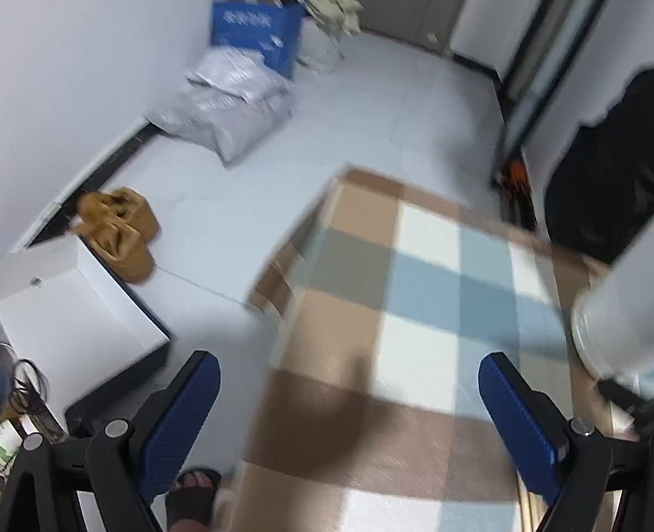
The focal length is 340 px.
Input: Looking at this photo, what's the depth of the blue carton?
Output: 93.4 cm
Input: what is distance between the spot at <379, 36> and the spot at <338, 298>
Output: 241.6 cm
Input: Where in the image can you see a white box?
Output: <74, 310>
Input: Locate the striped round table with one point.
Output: can't see any striped round table
